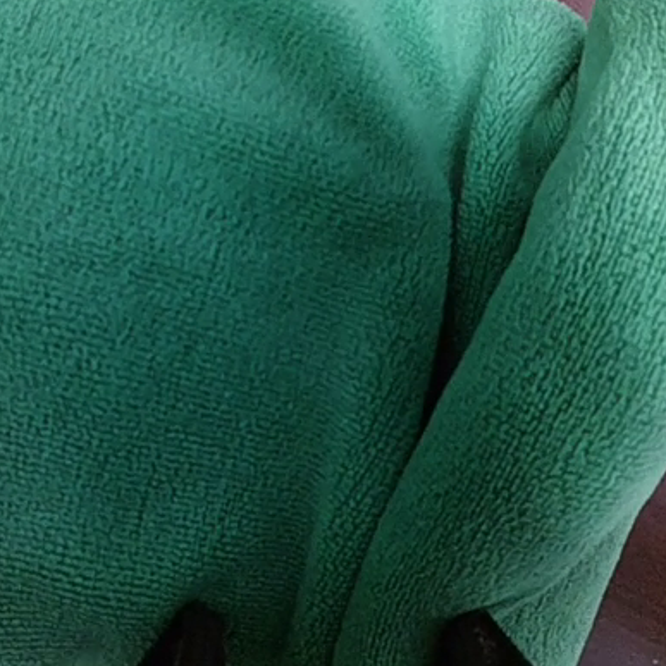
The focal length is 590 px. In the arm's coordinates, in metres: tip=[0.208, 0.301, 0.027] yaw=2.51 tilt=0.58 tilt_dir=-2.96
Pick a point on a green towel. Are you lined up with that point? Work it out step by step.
Green towel: at (241, 262)
Spot straight below the gripper: (331, 630)
Error right in the image ≈ -0.012 m
Error up in the image ≈ 0.063 m
Image right, in the arm's axes = (cos(yaw), sin(yaw)) = (cos(2.51), sin(2.51)) = (-0.807, 0.590)
Image up, in the arm's axes = (-sin(yaw), cos(yaw)) = (-0.590, -0.807)
Move = error right × image right + error up × image up = -0.012 × (-0.807, 0.590) + 0.063 × (-0.590, -0.807) = (-0.027, -0.058) m
Target = tip + move = (0.208, 0.301) + (-0.027, -0.058) = (0.181, 0.243) m
Length of the move = √((-0.027)² + (-0.058)²) = 0.064 m
Lined up (within 0.02 m)? 0.064 ≥ 0.02, so no
